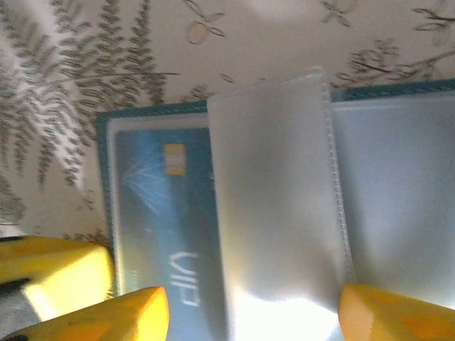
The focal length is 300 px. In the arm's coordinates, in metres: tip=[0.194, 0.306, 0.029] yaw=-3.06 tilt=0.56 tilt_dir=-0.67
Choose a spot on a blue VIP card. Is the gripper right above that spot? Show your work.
Blue VIP card: pixel (167, 234)
Where the gripper would land: (260, 295)
Error right in the image ≈ -0.037 m
Error up in the image ≈ 0.018 m
Image right, in the arm's axes = (cos(yaw), sin(yaw)) = (cos(-3.06), sin(-3.06)) = (-0.997, -0.082)
Image up, in the arm's axes = (-sin(yaw), cos(yaw)) = (0.082, -0.997)
Move = error right × image right + error up × image up = -0.037 × (-0.997, -0.082) + 0.018 × (0.082, -0.997) = (0.038, -0.015) m
Target = tip + move = (0.194, 0.306) + (0.038, -0.015) = (0.232, 0.291) m
Length of the move = √(0.038² + (-0.015)²) = 0.041 m
Lined up (within 0.02 m)? 0.041 ≥ 0.02, so no
